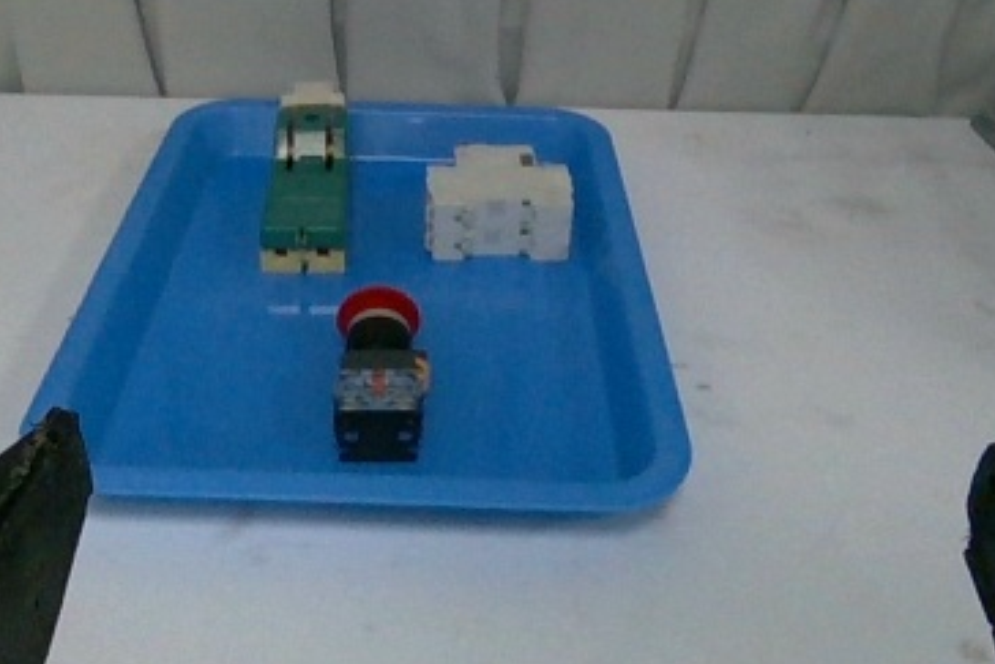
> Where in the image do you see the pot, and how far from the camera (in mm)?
No pot in view, so I can't say.
